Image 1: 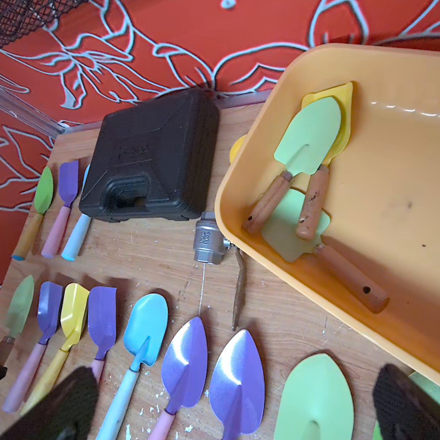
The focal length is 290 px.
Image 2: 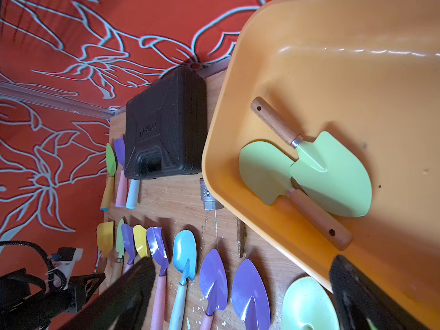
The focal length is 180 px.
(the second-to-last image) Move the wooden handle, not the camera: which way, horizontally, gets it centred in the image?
left
